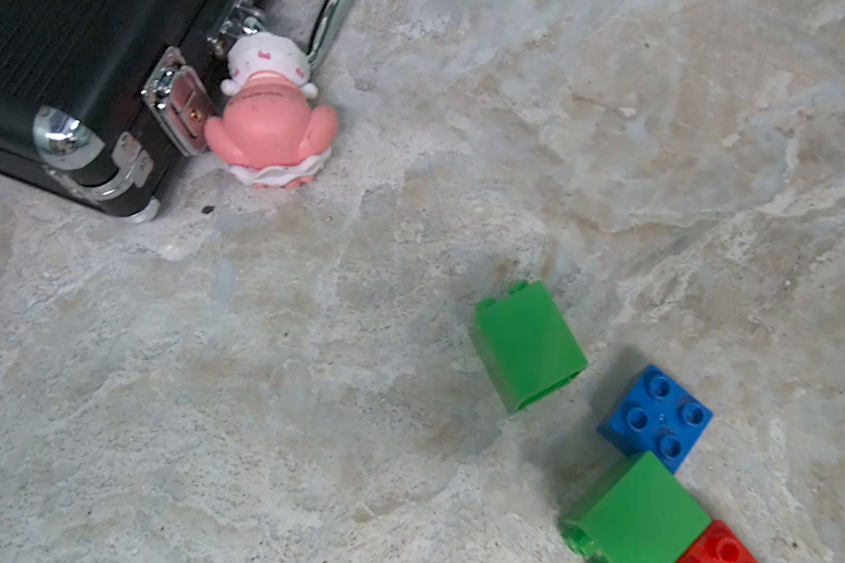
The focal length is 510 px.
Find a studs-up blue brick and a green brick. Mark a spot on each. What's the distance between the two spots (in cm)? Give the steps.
Studs-up blue brick: at (658, 420), depth ~ 20.7 cm
Green brick: at (528, 348), depth ~ 20.2 cm
Offset in the image plane ~ 6.1 cm
Depth offset = 20.7 - 20.2 = 0.5 cm
Distance = sqrt(offset in the image plane**2 + depth offset**2) = sqrt(6.1**2 + 0.5**2) = 6.1 cm
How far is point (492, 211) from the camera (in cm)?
25.2
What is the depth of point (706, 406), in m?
0.228
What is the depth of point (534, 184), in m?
0.255
